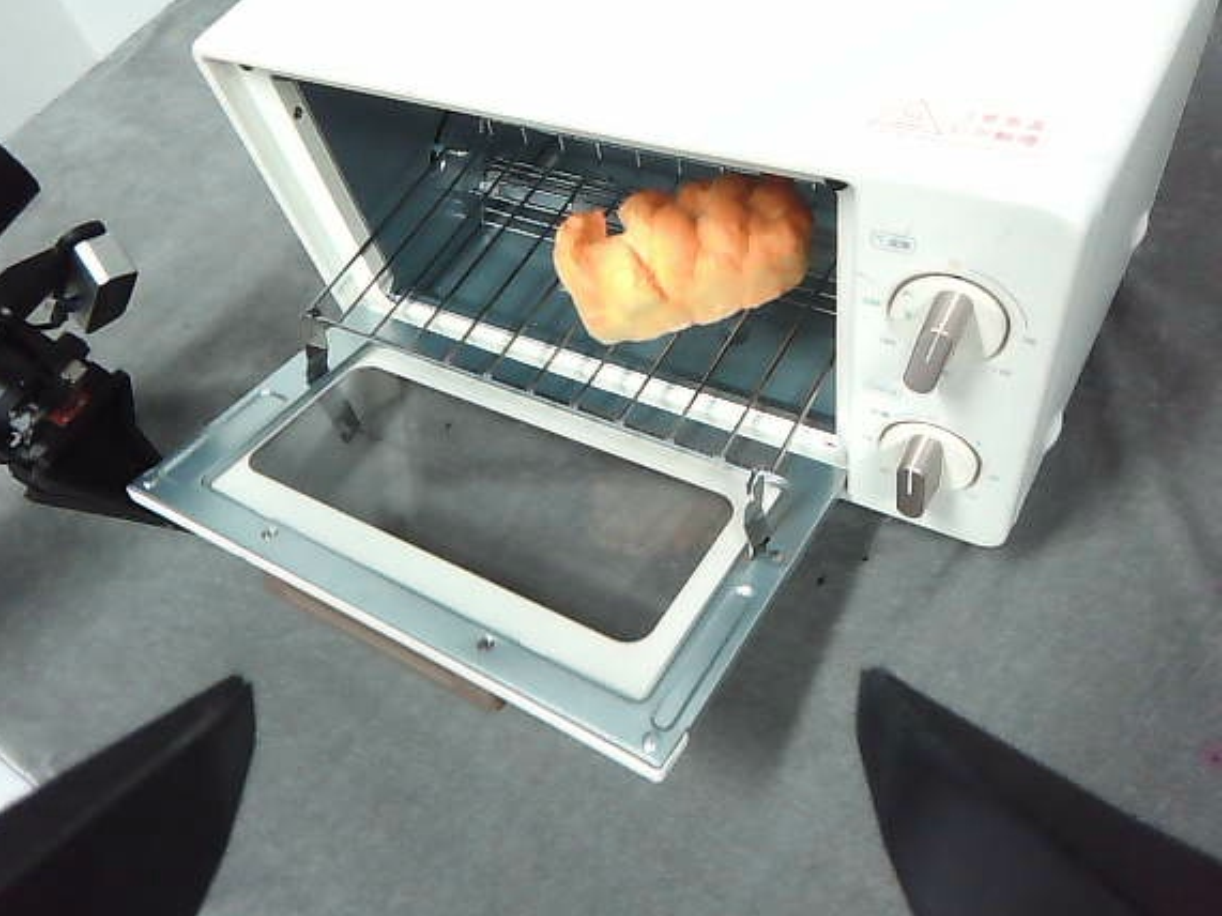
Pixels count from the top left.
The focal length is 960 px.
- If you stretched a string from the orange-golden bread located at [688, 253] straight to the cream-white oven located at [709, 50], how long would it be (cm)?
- 7.9 centimetres
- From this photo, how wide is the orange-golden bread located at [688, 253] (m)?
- 0.056 metres
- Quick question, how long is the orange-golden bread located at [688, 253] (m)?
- 0.105 metres
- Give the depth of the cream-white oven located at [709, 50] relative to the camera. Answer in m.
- 0.332 metres
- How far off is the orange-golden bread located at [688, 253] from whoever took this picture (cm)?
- 38.7 centimetres
